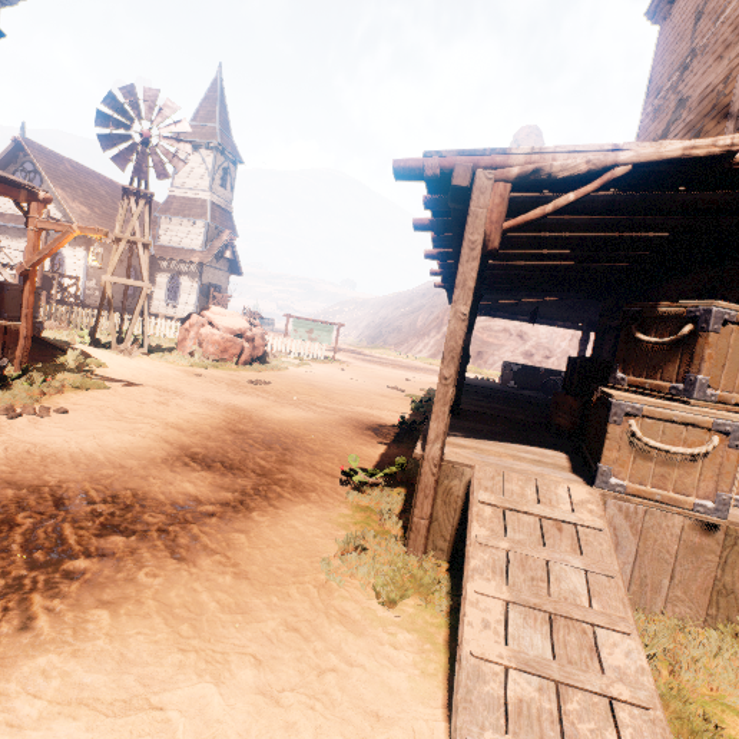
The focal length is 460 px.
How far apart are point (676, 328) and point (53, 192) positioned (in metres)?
33.9

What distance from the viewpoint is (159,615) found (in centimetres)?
292

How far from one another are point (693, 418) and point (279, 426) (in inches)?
257

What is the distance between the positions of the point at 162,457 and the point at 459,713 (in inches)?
184

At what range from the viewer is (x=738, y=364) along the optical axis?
13.3ft

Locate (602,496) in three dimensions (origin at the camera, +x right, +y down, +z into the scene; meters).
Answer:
(2.03, 1.10, 4.06)

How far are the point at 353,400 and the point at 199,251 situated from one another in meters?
24.1

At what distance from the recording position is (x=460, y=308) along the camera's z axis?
4.02 metres

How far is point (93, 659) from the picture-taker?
248cm

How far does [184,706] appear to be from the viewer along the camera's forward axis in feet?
7.53

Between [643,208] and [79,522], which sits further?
[643,208]

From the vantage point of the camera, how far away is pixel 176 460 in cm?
583

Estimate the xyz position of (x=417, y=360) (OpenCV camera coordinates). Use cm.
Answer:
(502, -100, 4838)

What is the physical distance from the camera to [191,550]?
3771 mm

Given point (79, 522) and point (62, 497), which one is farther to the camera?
point (62, 497)

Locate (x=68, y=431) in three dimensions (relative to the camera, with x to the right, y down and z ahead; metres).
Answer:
(-4.11, 0.85, 6.13)

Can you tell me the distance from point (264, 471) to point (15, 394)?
4.66 m

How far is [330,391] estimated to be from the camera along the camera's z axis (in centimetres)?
1432

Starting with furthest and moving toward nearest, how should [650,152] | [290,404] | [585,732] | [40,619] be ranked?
1. [290,404]
2. [650,152]
3. [40,619]
4. [585,732]

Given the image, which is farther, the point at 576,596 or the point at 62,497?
the point at 62,497

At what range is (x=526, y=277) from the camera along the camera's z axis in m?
9.70

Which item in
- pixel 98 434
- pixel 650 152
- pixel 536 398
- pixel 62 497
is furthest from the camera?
pixel 536 398

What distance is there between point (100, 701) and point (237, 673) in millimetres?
672
